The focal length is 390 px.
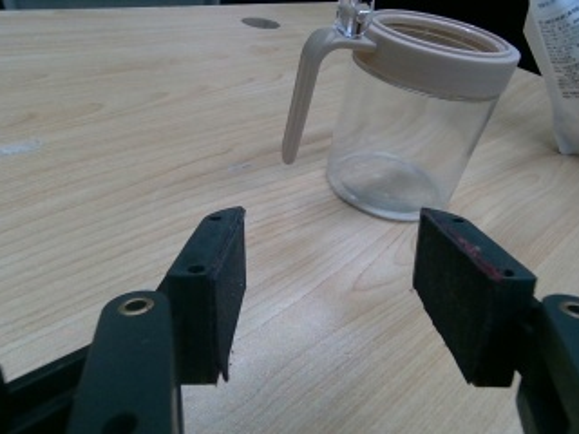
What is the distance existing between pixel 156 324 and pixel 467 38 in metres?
0.218

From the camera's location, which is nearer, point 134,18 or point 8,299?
point 8,299

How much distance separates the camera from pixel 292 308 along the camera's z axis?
16.8 centimetres

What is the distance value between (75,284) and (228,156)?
0.123 m

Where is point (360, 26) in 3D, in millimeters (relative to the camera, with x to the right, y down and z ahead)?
(32, -84, 173)

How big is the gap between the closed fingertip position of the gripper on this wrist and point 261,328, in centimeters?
6.2

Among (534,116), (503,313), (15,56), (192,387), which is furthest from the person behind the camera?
(534,116)

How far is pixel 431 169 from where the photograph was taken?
0.202 metres

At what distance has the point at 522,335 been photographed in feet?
0.227

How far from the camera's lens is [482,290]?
72 millimetres

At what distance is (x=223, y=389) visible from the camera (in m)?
0.137

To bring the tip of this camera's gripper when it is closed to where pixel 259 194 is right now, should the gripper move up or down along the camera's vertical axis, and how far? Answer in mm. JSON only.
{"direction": "up", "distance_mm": 21}

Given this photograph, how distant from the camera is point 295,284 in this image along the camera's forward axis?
0.178 m

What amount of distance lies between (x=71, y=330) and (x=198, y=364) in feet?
0.313

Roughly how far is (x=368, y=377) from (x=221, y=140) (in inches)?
7.08

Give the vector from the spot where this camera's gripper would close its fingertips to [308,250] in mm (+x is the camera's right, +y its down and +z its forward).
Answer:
(-1, 9, 83)

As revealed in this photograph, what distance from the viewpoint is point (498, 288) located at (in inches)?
2.70

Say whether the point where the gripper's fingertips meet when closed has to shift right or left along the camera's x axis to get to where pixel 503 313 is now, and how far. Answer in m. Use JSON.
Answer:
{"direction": "right", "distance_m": 0.028}

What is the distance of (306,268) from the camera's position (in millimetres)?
187

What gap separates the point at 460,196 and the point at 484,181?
34 millimetres

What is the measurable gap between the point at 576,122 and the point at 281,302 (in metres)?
0.286

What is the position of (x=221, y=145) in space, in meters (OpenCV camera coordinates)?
(-0.045, -0.047, 0.261)

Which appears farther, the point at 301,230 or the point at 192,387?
the point at 301,230

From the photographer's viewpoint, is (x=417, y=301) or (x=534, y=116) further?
(x=534, y=116)

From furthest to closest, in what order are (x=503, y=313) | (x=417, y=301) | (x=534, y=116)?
(x=534, y=116), (x=417, y=301), (x=503, y=313)

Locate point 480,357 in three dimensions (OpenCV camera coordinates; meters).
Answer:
(0.036, 0.026, 0.073)

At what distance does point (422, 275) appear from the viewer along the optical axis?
3.83 inches
